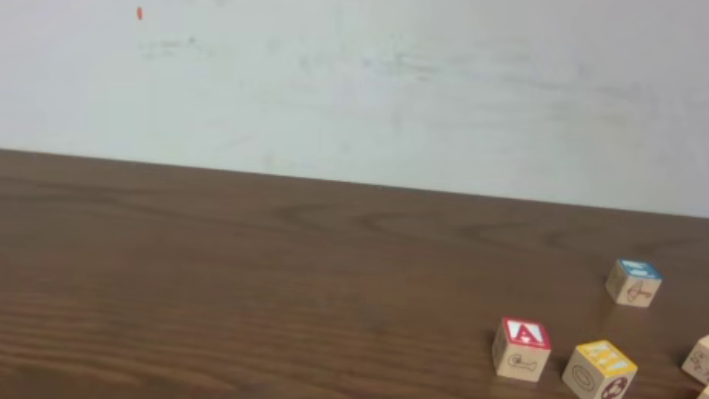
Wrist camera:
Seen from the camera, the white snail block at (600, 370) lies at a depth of 12.7 in.
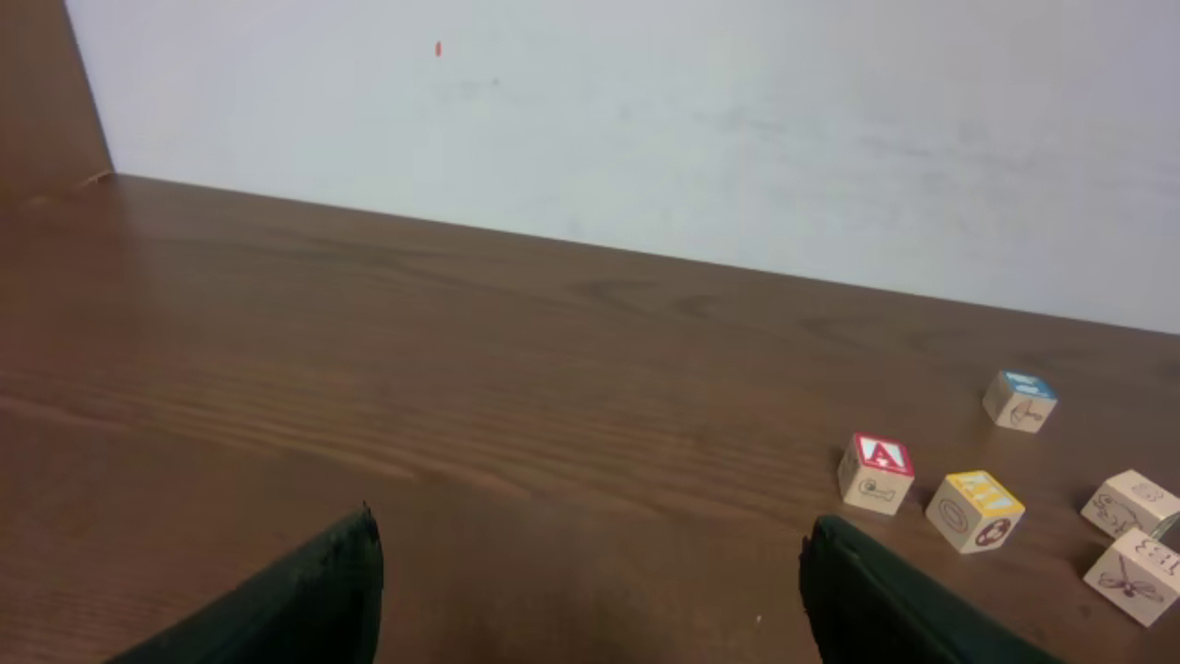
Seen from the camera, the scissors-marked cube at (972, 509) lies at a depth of 12.2 in.
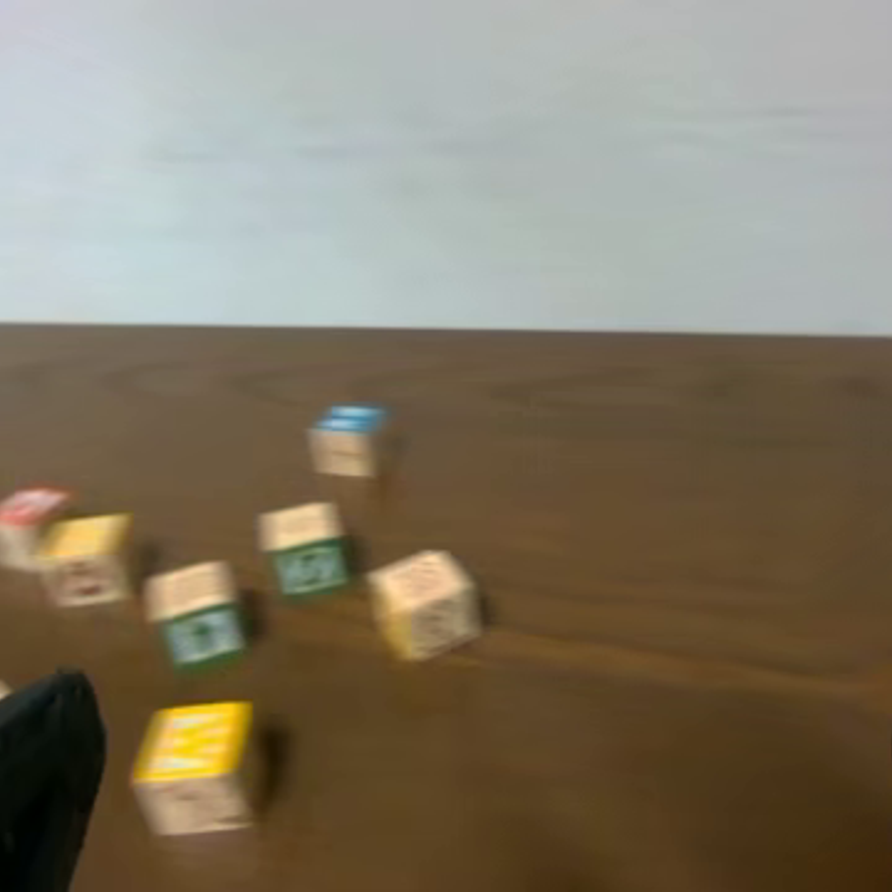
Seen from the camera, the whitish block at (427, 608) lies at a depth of 12.8 in.
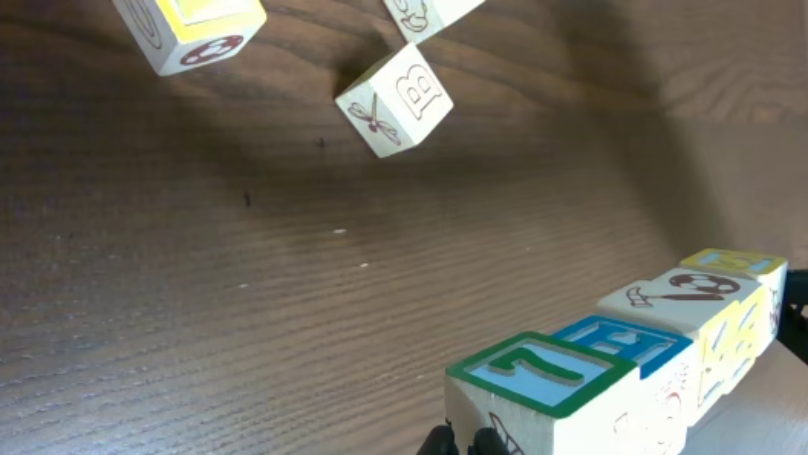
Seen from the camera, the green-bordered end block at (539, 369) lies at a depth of 4.0 in.
